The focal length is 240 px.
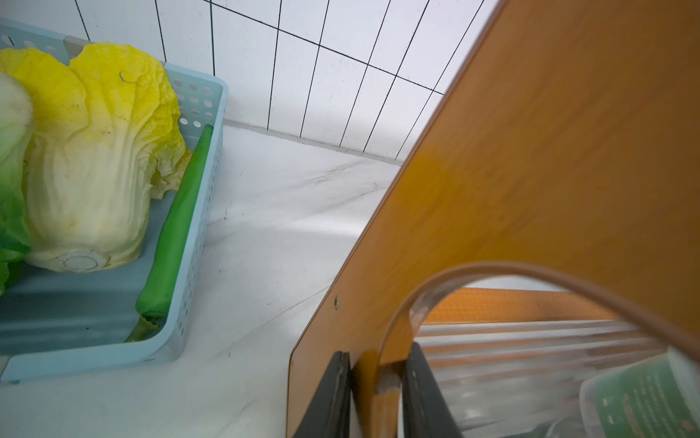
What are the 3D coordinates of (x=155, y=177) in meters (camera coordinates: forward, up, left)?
(0.261, 0.042, 0.216)

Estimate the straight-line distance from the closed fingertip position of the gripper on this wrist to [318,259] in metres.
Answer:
0.217

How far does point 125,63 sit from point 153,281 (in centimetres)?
20.0

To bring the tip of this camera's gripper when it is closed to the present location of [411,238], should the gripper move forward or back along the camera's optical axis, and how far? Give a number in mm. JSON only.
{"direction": "back", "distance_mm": 21}

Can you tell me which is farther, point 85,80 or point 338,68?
point 338,68

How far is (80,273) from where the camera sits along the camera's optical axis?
0.196 metres

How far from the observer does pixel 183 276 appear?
16.7cm

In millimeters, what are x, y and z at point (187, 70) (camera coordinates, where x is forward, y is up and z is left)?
(284, 161, 198)

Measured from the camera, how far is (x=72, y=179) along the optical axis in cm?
18.0

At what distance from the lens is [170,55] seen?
328mm

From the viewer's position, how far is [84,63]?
8.60 inches

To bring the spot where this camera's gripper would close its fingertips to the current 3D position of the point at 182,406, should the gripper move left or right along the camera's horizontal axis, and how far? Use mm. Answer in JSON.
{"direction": "left", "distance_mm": 136}

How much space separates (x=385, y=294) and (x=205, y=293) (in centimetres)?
22.8

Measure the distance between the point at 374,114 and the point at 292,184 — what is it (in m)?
0.200

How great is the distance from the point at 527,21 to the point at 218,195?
32.8 cm

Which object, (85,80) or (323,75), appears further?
(323,75)

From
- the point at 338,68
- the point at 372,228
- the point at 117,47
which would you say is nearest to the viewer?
the point at 372,228

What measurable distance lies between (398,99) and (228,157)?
11.46 inches

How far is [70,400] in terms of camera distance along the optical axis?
170 mm

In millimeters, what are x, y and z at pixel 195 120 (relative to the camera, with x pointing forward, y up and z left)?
(317, 120, 211)

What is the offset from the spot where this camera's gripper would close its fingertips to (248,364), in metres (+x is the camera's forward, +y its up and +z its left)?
(0.125, -0.072, 0.099)

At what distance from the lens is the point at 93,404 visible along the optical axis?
0.172m

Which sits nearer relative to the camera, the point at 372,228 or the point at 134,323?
the point at 372,228

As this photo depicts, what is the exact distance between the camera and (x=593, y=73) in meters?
0.039

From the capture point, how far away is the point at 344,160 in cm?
44.0

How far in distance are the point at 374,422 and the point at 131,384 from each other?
21.6cm

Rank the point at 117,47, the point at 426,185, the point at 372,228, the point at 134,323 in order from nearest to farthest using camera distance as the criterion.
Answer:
the point at 426,185
the point at 372,228
the point at 134,323
the point at 117,47
